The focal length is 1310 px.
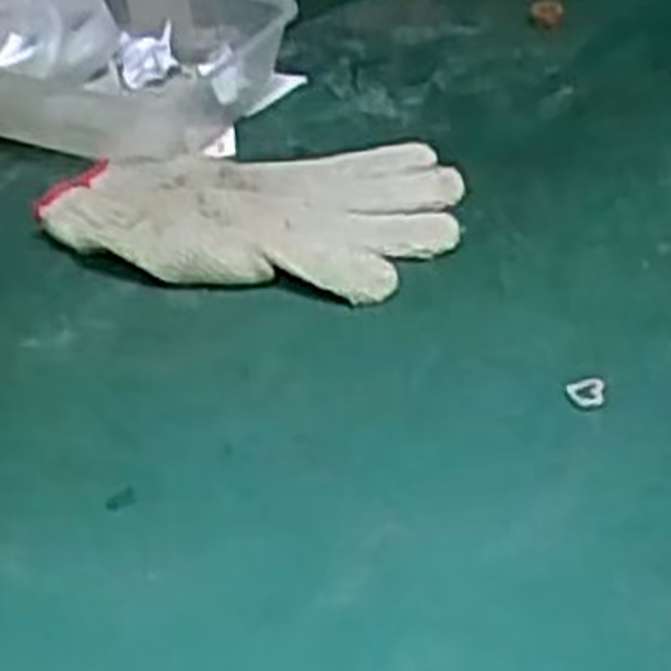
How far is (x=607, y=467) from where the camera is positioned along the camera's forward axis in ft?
1.575

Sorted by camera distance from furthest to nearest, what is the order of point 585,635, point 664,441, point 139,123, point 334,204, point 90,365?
1. point 139,123
2. point 334,204
3. point 90,365
4. point 664,441
5. point 585,635

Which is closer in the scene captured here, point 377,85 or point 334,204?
point 334,204

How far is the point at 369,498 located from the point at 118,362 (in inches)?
6.03

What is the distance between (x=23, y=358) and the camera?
591mm

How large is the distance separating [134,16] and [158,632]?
530 millimetres

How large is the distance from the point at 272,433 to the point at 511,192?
0.677 ft

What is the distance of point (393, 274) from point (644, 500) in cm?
18.3

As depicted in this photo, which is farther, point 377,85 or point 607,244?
point 377,85

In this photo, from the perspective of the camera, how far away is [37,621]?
455mm

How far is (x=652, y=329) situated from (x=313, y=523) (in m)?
0.175

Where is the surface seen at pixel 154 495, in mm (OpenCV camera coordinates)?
(-70, 62, 505)

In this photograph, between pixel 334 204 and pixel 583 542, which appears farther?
pixel 334 204

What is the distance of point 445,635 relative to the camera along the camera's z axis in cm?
43.2

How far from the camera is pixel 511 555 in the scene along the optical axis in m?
0.459

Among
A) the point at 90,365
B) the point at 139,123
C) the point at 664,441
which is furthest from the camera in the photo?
the point at 139,123

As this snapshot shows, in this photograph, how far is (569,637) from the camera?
1.385ft

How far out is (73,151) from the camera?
30.98 inches

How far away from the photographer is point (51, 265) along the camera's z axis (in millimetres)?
658

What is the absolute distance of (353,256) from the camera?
617 millimetres

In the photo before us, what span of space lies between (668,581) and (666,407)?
9.2 centimetres

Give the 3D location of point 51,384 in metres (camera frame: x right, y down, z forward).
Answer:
(-0.125, 0.022, 0.571)

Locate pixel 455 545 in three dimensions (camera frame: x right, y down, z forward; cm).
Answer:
(4.3, 7.5, 46.5)
